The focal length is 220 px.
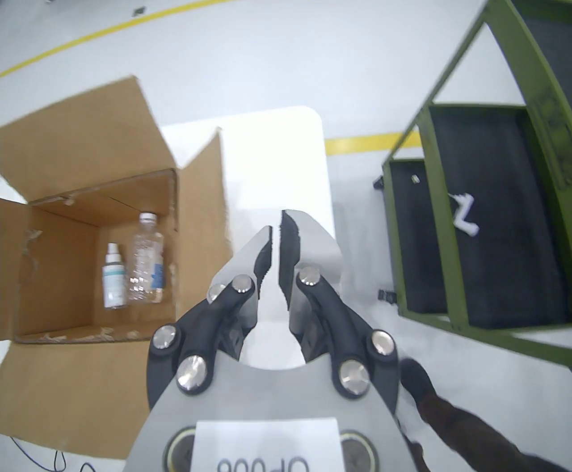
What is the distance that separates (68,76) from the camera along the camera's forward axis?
60.97 inches

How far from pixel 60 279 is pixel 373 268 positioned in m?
1.043

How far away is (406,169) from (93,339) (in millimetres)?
1143

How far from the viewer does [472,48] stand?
1.213 m

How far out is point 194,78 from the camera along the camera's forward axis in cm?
137.6

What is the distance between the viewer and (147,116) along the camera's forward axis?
0.275 meters

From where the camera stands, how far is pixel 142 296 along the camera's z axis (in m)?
0.397

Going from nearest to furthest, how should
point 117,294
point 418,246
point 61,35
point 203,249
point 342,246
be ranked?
point 203,249
point 117,294
point 418,246
point 342,246
point 61,35

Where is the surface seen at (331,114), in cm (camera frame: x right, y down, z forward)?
(30.6, -63.3, 119.9)

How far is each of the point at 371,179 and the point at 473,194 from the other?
520 millimetres

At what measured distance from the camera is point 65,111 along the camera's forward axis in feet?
0.858

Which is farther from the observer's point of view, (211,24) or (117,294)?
(211,24)

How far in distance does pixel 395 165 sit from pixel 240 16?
5.194 feet

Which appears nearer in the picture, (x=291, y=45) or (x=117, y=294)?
(x=117, y=294)

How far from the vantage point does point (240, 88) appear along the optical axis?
131.5 cm

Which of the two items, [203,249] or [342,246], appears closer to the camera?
[203,249]

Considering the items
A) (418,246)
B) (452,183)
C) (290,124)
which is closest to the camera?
(290,124)

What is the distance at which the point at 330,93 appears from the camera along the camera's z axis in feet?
4.054

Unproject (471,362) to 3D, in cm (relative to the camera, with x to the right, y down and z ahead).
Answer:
(83.9, 58.8, 83.5)

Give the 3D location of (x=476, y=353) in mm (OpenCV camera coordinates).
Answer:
(867, 554, 842)

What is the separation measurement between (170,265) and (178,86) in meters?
1.418

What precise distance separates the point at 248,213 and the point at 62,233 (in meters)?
0.372

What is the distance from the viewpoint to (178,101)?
1343 millimetres
